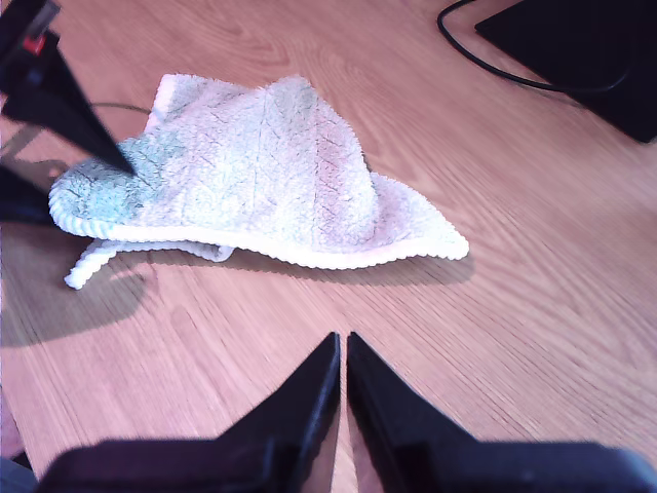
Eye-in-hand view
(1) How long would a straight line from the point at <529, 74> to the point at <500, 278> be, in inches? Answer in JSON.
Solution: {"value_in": 7.9}
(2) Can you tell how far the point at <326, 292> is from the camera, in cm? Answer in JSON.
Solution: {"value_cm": 28.5}
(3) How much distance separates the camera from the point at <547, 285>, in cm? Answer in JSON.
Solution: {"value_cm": 28.5}
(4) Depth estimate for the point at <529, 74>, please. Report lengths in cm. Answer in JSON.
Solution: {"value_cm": 39.0}
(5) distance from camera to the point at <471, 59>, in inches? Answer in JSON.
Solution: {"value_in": 15.7}
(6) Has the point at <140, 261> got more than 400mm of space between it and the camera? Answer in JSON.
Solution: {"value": false}
